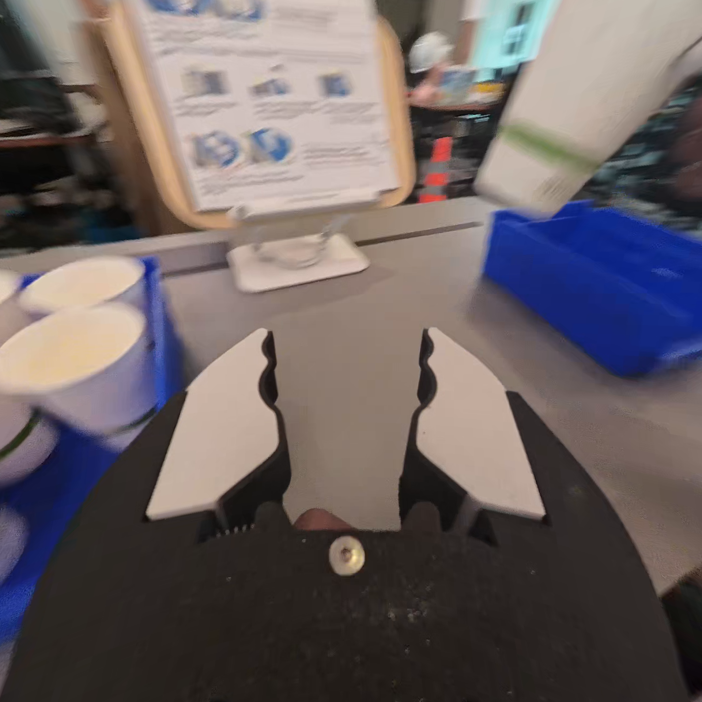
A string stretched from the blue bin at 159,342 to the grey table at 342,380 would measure 182 mm.
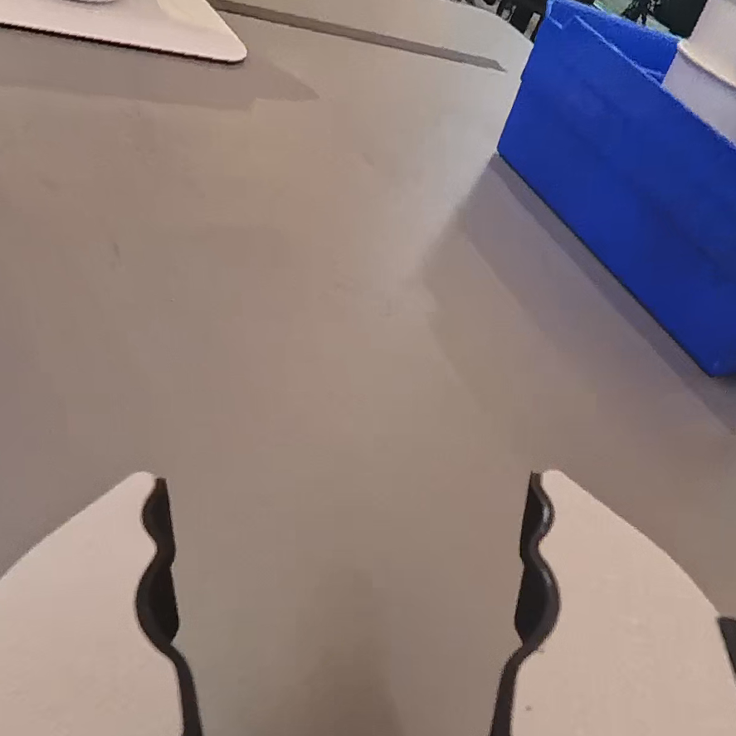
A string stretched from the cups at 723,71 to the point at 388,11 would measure 384 mm.
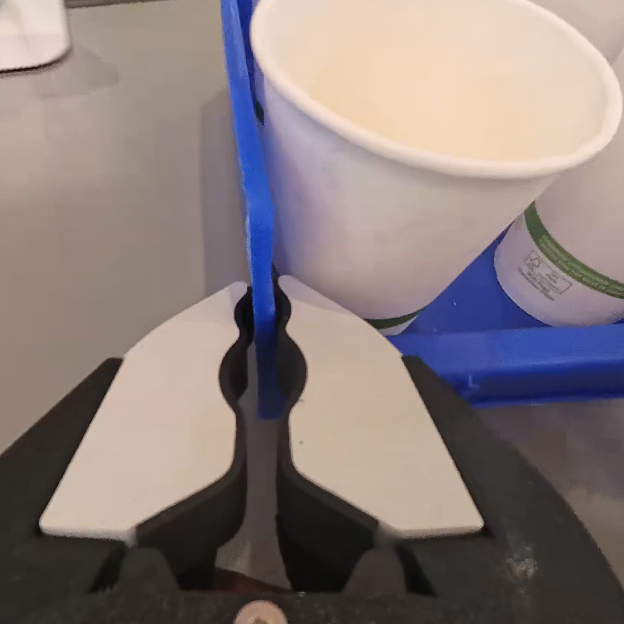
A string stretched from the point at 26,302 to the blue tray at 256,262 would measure 170 mm.
